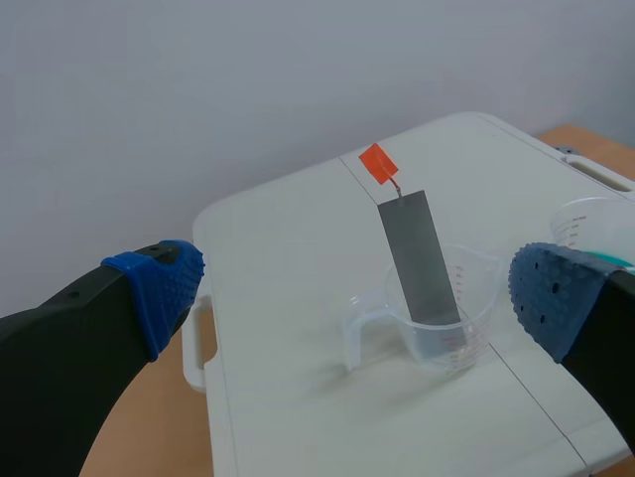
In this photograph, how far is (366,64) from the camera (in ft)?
2.386

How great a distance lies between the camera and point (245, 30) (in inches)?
25.19

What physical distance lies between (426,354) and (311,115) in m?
0.546

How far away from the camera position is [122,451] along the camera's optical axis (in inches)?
22.25

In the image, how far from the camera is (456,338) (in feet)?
1.025

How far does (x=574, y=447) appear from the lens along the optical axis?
0.287 m

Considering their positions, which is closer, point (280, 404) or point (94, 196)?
point (280, 404)

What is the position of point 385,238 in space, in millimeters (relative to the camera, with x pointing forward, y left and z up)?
(510, -84, 10)

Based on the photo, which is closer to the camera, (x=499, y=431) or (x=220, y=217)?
(x=499, y=431)

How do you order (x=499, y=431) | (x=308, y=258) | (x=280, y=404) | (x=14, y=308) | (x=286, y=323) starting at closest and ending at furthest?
(x=499, y=431) < (x=280, y=404) < (x=286, y=323) < (x=308, y=258) < (x=14, y=308)

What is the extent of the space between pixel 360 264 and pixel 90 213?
1.843 ft

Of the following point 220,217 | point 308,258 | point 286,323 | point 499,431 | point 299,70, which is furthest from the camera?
point 299,70

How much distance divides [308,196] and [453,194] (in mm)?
221

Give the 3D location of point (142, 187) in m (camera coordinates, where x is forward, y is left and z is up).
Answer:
(0.745, 0.342, 0.113)

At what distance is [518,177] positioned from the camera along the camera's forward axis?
1.778ft

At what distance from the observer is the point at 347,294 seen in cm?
45.2

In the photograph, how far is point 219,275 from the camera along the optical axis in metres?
0.525

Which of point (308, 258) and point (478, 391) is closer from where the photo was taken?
point (478, 391)

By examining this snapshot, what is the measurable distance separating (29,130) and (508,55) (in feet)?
2.972

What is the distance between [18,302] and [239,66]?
666mm

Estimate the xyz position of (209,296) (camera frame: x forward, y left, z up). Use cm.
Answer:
(50.1, 14.2, -6.4)

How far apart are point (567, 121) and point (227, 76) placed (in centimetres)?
81.4

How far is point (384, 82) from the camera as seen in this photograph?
75.8 centimetres
